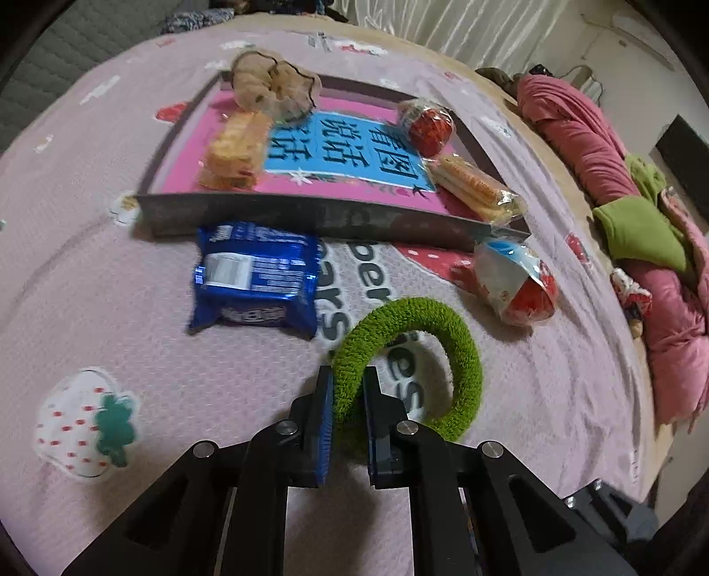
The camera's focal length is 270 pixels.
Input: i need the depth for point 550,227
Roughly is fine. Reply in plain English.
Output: Around 27 centimeters.
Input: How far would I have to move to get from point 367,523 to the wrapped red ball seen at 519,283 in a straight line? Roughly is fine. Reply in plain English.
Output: About 16 centimeters apart.
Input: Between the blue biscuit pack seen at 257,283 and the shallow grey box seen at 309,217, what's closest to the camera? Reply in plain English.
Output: Closer: the blue biscuit pack
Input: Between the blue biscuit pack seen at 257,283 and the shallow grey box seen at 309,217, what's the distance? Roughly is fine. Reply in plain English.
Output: Around 6 centimeters.
